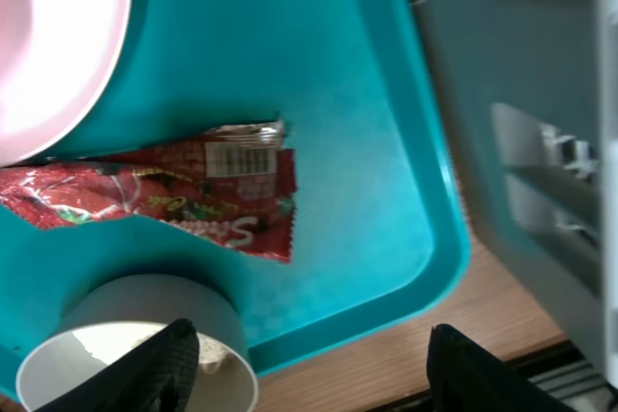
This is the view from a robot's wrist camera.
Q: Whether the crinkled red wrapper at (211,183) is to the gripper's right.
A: No
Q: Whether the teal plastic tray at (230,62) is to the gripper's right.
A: No
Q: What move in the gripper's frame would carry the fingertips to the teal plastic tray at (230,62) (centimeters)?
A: Left: 3.5 cm / up: 5.8 cm / forward: 9.7 cm
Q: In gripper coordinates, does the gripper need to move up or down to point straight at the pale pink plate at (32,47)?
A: Up
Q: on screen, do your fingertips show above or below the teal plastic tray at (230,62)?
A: Below
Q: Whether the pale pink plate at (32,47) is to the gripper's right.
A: No
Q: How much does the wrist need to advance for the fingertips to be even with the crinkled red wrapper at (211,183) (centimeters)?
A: About 7.5 cm
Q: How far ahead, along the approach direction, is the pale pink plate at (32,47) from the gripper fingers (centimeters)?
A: About 7.8 cm
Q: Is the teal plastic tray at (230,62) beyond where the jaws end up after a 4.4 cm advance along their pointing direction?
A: Yes
